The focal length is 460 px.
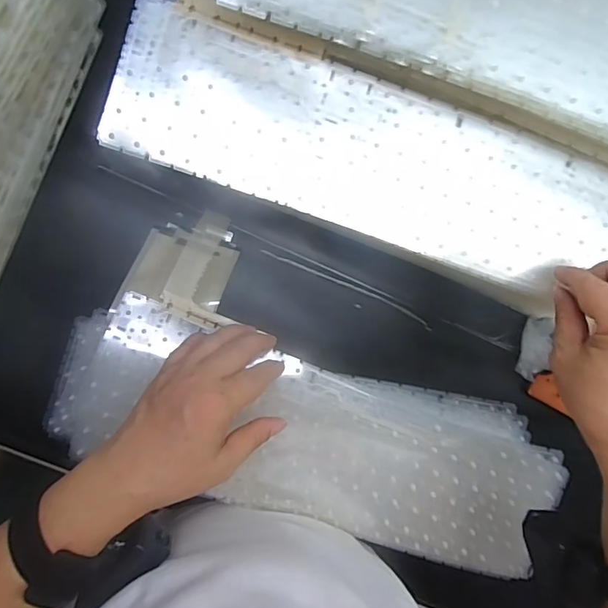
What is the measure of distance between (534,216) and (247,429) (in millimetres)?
271

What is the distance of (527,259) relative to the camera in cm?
36.4

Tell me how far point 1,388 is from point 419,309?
456 mm

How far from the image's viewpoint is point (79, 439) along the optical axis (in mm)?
386

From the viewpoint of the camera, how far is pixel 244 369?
337 mm

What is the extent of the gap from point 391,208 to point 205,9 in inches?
7.69

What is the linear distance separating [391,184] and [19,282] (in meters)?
0.382

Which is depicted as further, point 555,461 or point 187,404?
point 555,461

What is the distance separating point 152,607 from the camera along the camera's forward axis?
0.300 m

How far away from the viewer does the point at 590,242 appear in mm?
367

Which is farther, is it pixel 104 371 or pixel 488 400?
pixel 488 400

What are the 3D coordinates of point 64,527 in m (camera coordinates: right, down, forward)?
(-0.145, 0.134, 0.278)

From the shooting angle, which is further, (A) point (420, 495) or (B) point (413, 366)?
(B) point (413, 366)

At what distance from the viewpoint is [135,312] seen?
389 mm

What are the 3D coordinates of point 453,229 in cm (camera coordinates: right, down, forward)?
(11.4, -5.8, 35.3)

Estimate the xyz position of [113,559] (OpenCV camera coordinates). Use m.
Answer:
(-0.128, 0.170, 0.312)

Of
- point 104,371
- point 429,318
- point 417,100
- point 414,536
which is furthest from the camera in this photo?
point 429,318

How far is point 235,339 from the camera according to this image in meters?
0.359

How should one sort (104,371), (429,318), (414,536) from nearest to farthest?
(104,371) → (414,536) → (429,318)

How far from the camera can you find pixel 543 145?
0.354m

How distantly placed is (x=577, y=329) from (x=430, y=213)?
13.1 centimetres

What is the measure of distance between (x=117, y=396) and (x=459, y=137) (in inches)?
13.49

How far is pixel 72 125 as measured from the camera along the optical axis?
17.29 inches
